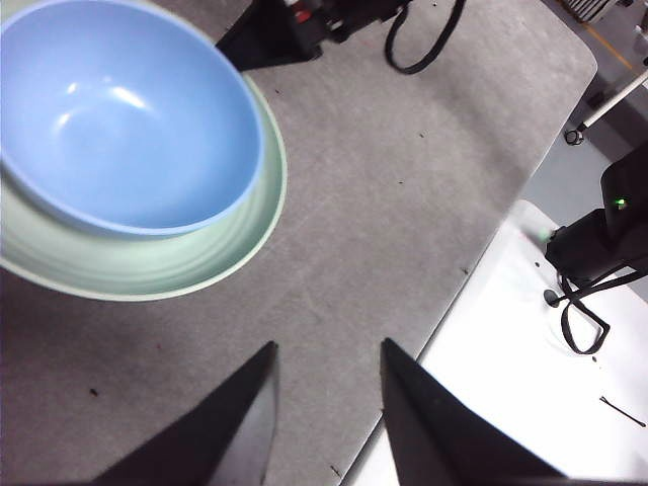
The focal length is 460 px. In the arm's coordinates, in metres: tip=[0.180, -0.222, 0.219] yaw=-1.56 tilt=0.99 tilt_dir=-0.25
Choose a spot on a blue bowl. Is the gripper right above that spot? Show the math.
Blue bowl: pixel (132, 131)
Going straight down, the gripper lands at: (215, 462)
Gap right in the picture ≈ -0.087 m
Gap up in the picture ≈ 0.181 m
Picture right, in the arm's axes = (cos(yaw), sin(yaw)) = (cos(-1.56), sin(-1.56)) = (0.011, -1.000)
Picture up, in the arm's axes = (-sin(yaw), cos(yaw)) = (1.000, 0.011)
Move = gap right · picture right + gap up · picture up = -0.087 · (0.011, -1.000) + 0.181 · (1.000, 0.011) = (0.180, 0.089) m
New position = tip + move = (0.180, -0.222) + (0.180, 0.089) = (0.360, -0.133) m
Length of the move = √(0.180² + 0.089²) = 0.201 m
Lined up (within 0.02 m)? 0.201 ≥ 0.02, so no
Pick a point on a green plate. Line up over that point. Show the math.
Green plate: pixel (64, 258)
Going straight down, the gripper lands at: (215, 462)
Gap right in the picture ≈ -0.102 m
Gap up in the picture ≈ 0.089 m
Picture right, in the arm's axes = (cos(yaw), sin(yaw)) = (cos(-1.56), sin(-1.56)) = (0.011, -1.000)
Picture up, in the arm's axes = (-sin(yaw), cos(yaw)) = (1.000, 0.011)
Move = gap right · picture right + gap up · picture up = -0.102 · (0.011, -1.000) + 0.089 · (1.000, 0.011) = (0.088, 0.103) m
New position = tip + move = (0.180, -0.222) + (0.088, 0.103) = (0.268, -0.119) m
Length of the move = √(0.088² + 0.103²) = 0.135 m
Lined up to begin with (within 0.02 m)? 0.135 ≥ 0.02, so no
